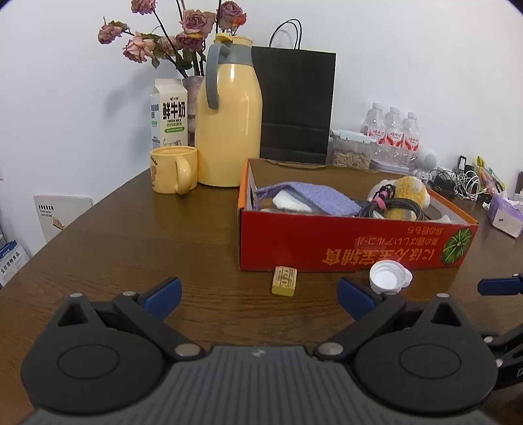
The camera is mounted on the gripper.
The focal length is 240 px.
- required jaw opening for the small yellow block @ (284, 280): 2 cm
- camera depth of the small yellow block @ (284, 280): 23 cm
- the small yellow block @ (284, 280) to the yellow jug @ (228, 124) dist: 32 cm
- depth of the purple cloth @ (313, 199): 29 cm
